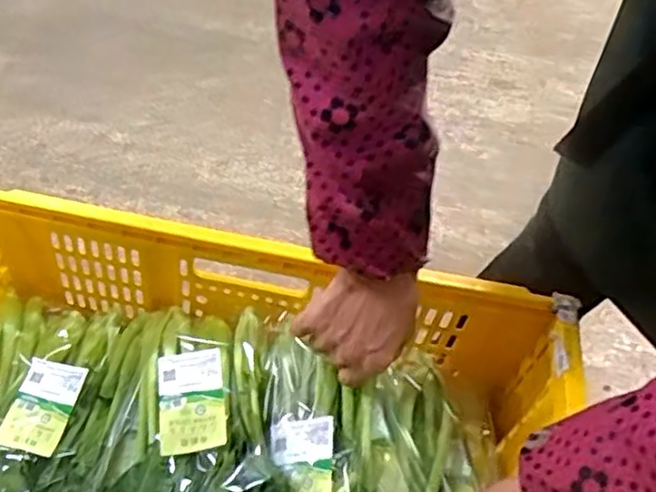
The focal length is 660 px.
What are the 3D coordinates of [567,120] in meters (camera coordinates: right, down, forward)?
(0.507, -0.268, 1.598)

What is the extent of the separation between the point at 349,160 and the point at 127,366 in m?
0.34

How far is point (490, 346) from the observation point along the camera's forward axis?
682 millimetres

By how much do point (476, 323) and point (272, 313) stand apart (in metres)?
0.20

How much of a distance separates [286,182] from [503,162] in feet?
1.67

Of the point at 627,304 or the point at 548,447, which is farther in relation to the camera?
the point at 627,304

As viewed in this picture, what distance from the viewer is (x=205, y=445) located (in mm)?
551

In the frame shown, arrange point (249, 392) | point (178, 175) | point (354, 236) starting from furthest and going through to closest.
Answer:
point (178, 175) → point (249, 392) → point (354, 236)

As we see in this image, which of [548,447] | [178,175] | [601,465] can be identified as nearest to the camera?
[601,465]

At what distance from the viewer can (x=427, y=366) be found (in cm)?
69.3

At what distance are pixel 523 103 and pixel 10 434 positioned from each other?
1391 millimetres

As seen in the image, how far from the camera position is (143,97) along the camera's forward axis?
1.51 meters

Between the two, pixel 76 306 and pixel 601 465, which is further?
pixel 76 306

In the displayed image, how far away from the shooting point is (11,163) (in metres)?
1.32

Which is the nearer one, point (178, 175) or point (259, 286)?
point (259, 286)

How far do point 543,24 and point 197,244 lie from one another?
1.55 m

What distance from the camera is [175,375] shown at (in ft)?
1.95

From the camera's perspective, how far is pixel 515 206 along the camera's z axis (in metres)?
1.51

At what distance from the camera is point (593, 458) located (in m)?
0.39

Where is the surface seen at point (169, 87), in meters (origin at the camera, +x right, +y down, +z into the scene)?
(-0.374, -0.369, 1.542)

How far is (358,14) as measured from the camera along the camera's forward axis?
0.40 metres

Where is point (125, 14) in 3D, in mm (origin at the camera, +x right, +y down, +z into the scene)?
(-566, -642, 1832)

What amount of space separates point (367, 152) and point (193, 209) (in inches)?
34.32
